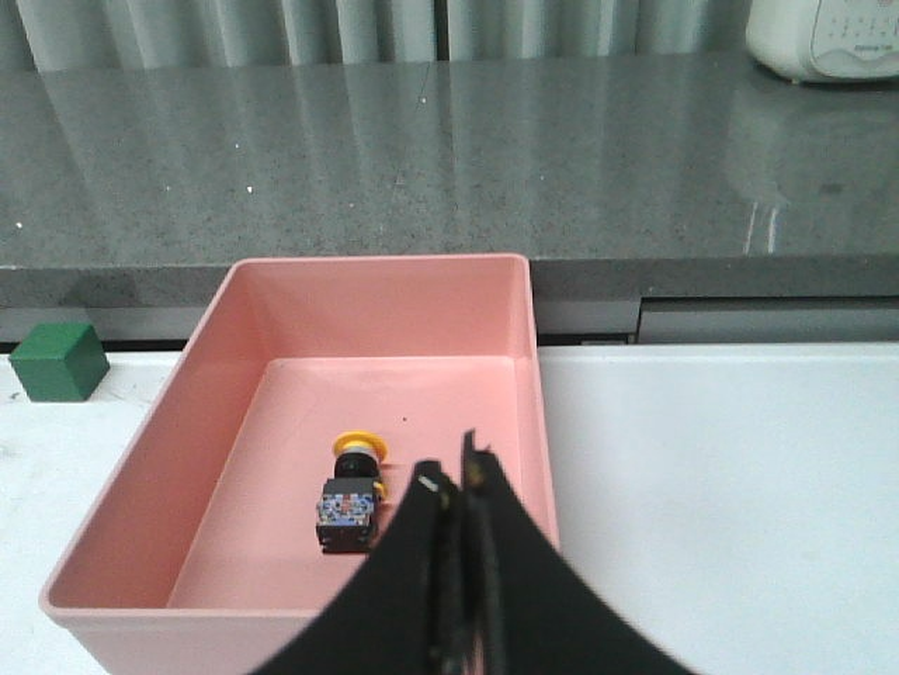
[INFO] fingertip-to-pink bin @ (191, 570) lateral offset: left: 16cm
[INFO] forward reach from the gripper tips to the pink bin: 26cm
